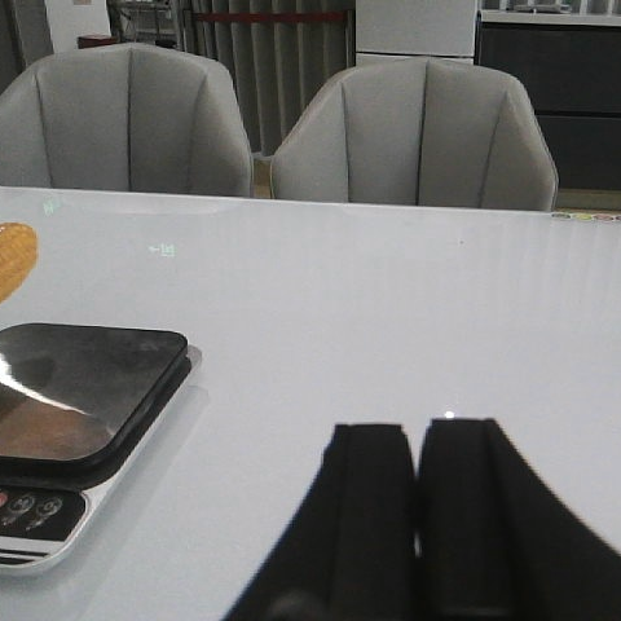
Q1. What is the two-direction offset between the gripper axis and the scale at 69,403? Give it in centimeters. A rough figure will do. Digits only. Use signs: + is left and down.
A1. [+20, +12]

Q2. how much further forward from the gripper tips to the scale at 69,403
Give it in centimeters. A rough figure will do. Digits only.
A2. 23

